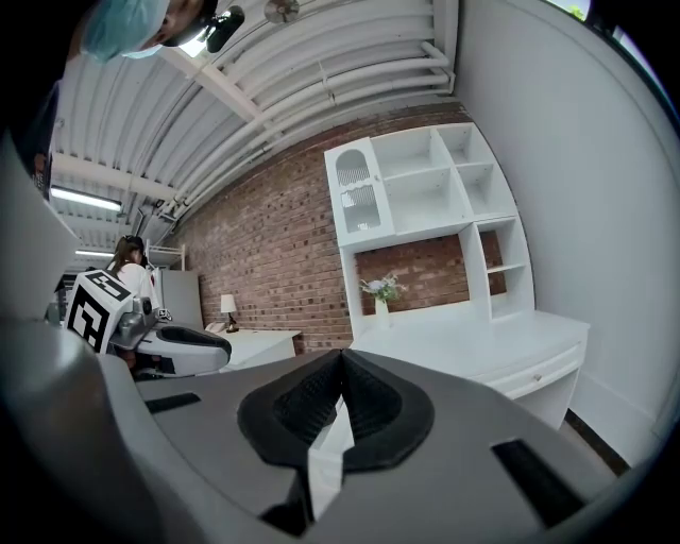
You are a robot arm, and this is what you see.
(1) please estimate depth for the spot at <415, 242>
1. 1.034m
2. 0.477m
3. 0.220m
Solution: 1
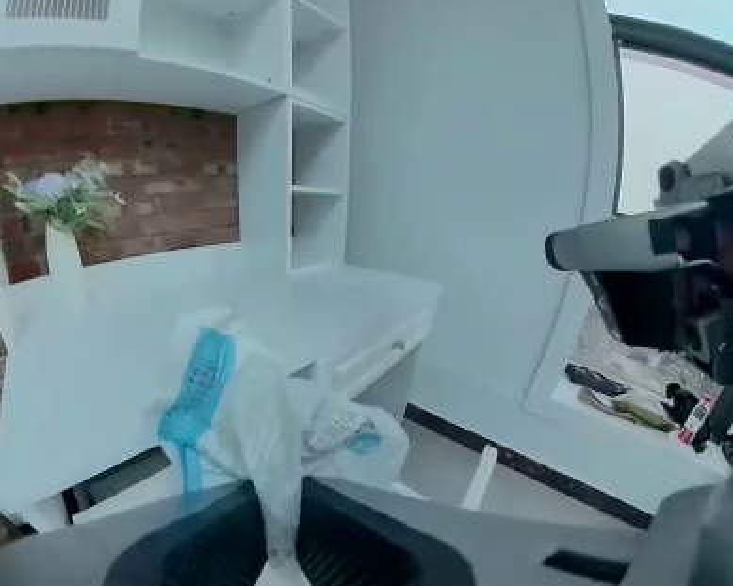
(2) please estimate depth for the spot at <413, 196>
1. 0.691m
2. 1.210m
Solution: 2
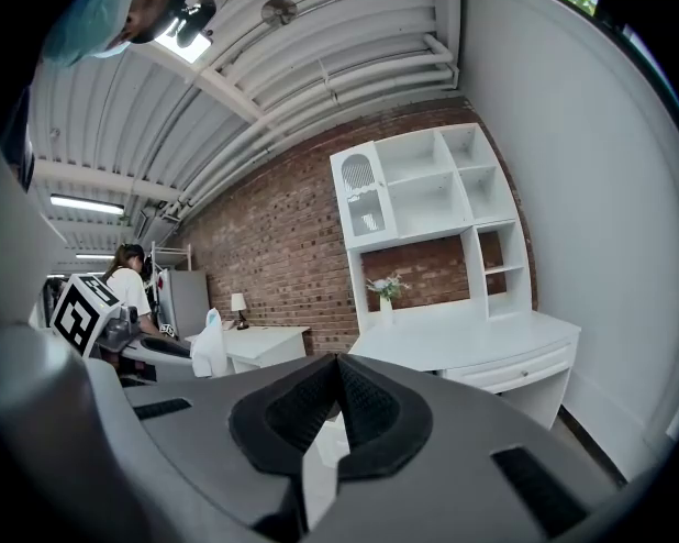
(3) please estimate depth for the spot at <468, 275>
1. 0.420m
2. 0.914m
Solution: 2
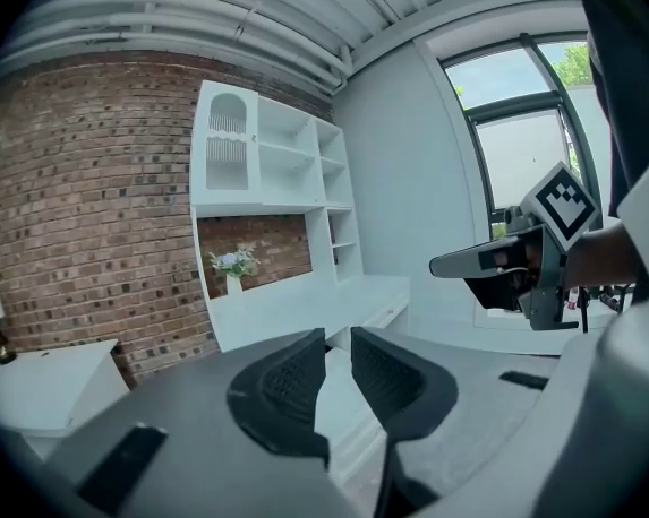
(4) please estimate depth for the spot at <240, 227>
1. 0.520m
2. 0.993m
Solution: 2
